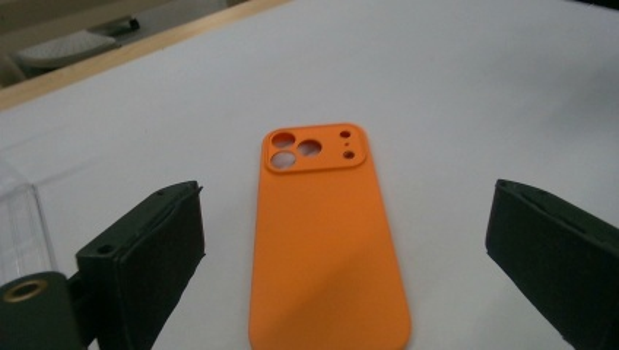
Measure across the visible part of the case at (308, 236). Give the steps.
Real size ~ 7.6 cm
Edges: (256, 236), (390, 236)
Apparent size = 390 - 256 = 134 px
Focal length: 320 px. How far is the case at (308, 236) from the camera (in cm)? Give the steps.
Depth = focal length * real size / apparent size = 320 * 7.6 / 134 = 18.1 cm
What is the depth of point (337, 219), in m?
0.185
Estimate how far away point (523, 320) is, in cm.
15.4
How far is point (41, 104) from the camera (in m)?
0.302
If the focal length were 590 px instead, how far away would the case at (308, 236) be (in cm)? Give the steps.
Depth = focal length * real size / apparent size = 590 * 7.6 / 134 = 33.5 cm
